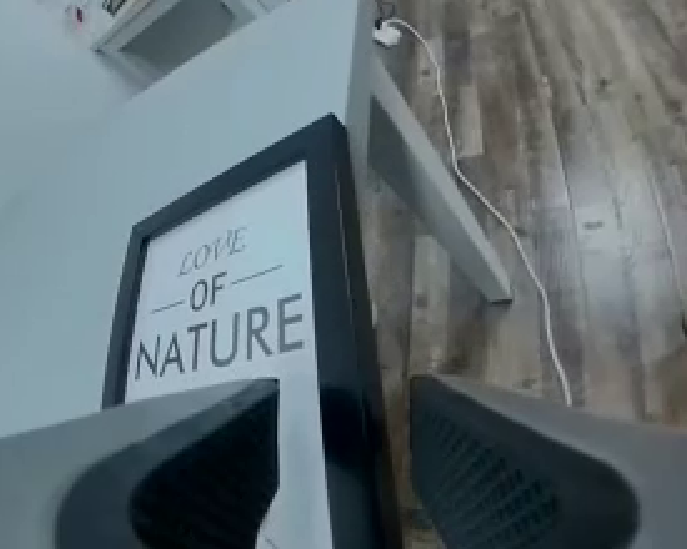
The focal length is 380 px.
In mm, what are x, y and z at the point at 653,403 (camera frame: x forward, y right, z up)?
(583, 567, -263)

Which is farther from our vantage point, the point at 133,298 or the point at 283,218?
the point at 133,298

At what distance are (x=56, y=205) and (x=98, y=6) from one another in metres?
0.969

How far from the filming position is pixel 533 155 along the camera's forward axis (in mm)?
858

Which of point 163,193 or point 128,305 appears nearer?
point 128,305

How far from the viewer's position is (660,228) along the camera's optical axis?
0.648 metres

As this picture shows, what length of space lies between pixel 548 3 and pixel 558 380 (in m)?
1.169

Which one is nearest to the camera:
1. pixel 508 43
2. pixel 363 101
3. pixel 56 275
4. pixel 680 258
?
pixel 363 101

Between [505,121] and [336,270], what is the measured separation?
1.007 m

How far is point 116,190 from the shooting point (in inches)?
10.38

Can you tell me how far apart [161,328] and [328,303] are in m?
0.107

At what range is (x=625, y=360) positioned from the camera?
2.077ft

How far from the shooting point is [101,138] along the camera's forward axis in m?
0.395

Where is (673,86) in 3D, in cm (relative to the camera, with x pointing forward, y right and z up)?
(68.3, 84.1, 43.9)

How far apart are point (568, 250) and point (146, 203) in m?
0.814

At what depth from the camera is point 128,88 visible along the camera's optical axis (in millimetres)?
1045

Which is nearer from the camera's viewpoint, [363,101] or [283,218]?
[283,218]

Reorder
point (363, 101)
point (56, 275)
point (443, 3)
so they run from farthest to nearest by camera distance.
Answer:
point (443, 3) → point (56, 275) → point (363, 101)

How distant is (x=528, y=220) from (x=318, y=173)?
0.815 m

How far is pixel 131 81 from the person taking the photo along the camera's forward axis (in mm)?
1050

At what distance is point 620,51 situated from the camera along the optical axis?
0.781 meters

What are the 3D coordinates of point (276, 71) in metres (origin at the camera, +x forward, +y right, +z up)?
(0.200, -0.041, 0.120)

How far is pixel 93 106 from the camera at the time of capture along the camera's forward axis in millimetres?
956
